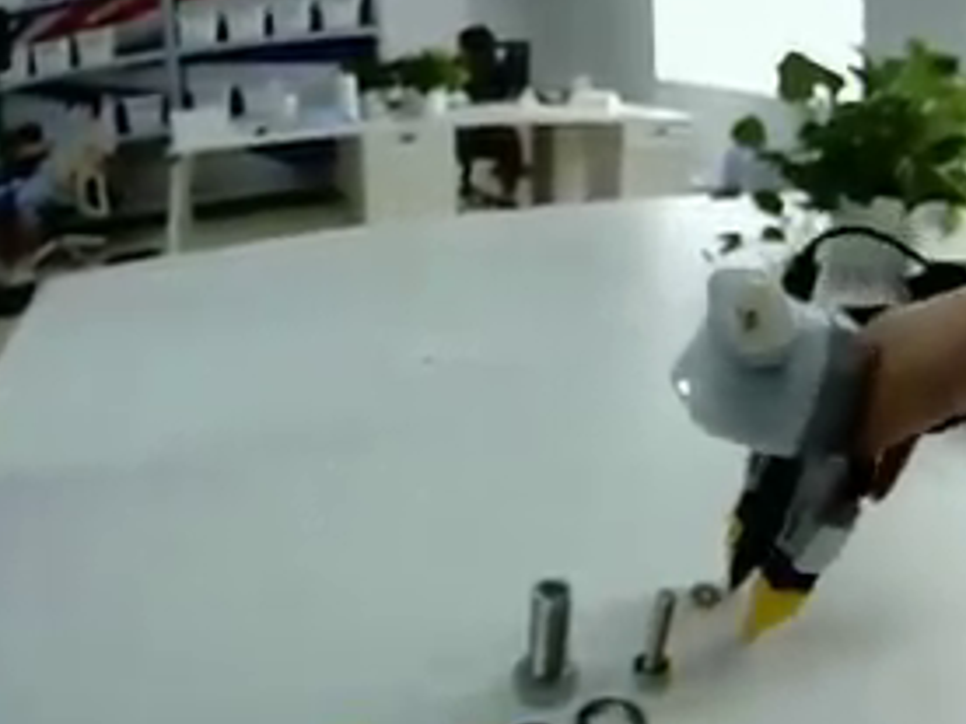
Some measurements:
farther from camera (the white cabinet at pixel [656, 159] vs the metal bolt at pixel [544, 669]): The white cabinet
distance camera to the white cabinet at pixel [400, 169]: 305.8 centimetres
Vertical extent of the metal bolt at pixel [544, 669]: 6.5 centimetres
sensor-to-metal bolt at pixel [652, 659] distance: 35.3 centimetres
